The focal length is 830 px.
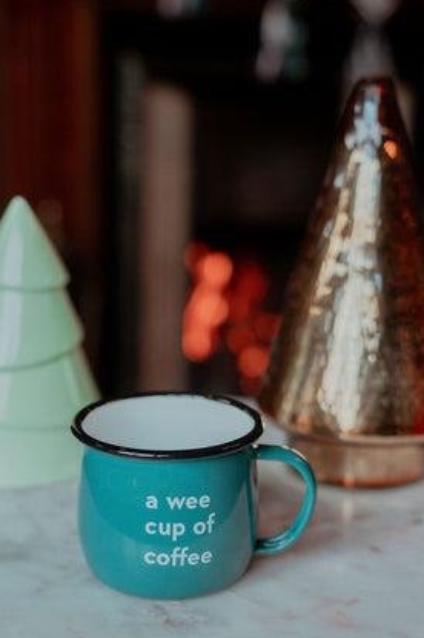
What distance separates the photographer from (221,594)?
490mm

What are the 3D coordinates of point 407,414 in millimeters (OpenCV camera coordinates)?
(142, 69, 606)

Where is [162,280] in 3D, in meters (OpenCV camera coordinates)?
(-0.12, -0.09, 2.04)

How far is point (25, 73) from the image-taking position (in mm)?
1686

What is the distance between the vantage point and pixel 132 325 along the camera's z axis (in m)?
1.97

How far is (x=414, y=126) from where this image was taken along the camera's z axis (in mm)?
2564

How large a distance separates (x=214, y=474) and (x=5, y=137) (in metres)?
1.38

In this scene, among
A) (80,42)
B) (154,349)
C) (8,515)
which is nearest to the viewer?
(8,515)

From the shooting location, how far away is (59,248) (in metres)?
1.80

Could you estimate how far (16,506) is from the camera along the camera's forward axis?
60 centimetres

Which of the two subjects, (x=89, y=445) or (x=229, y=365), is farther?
(x=229, y=365)

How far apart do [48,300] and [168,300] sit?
1.41m

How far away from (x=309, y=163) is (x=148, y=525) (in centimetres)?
203

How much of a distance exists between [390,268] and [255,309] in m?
1.76

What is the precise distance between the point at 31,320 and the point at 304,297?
0.71ft

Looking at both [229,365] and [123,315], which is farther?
[229,365]

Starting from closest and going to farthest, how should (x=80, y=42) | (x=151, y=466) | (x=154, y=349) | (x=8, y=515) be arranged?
1. (x=151, y=466)
2. (x=8, y=515)
3. (x=80, y=42)
4. (x=154, y=349)

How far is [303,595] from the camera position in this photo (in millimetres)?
493

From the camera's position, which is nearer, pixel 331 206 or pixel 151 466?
pixel 151 466

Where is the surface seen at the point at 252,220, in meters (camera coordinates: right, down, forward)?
(0.11, -0.27, 2.30)

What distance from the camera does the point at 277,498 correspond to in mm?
619

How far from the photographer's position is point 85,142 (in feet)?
5.88

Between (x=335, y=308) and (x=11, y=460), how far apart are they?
0.90 feet
